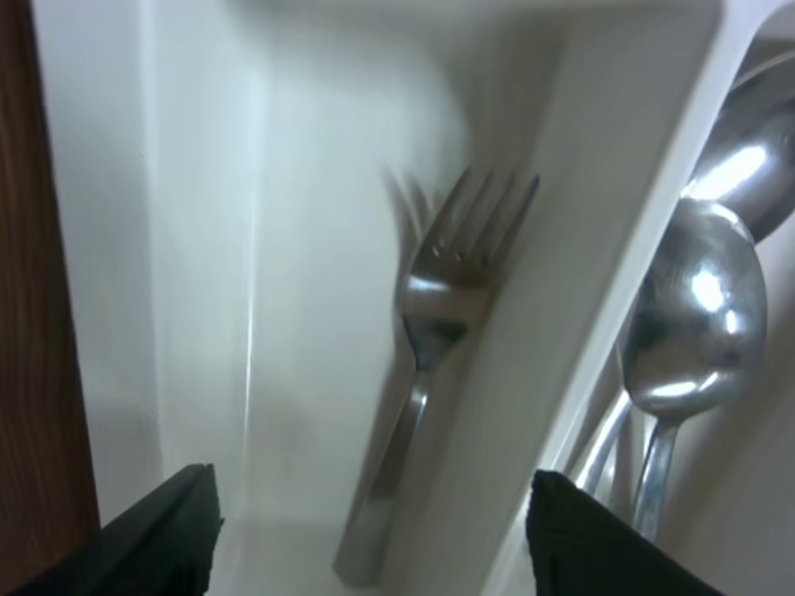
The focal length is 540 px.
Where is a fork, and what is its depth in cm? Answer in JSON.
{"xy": [444, 295], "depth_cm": 16.4}
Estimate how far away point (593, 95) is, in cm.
11.9
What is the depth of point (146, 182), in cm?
10.9
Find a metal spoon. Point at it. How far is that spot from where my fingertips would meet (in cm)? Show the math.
Where the fingertips would meet: pixel (366, 493), depth ≈ 9.5 cm
Metal spoon: pixel (691, 355), depth ≈ 15.3 cm
Ahead = object depth − fingertip depth = 15.3 − 9.5 = 5.8 cm
Right of the fingertips ≈ 9.3 cm
Down from the fingertips ≈ -1.8 cm
Total distance = √(ahead² + right² + down²) = √(5.8² + 9.3² + (-1.8)²) = 11.1 cm
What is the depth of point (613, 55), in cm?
11.3
